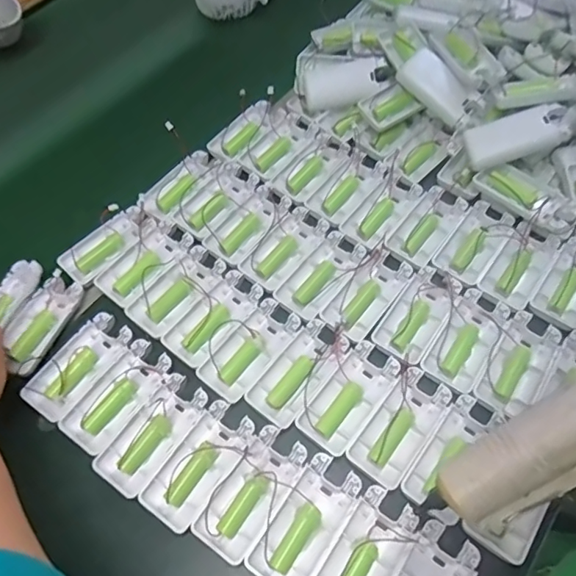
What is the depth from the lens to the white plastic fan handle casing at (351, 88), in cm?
57.3
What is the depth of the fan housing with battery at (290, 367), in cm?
43.1
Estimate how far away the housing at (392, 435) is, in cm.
40.5
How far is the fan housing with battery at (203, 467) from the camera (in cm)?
39.1
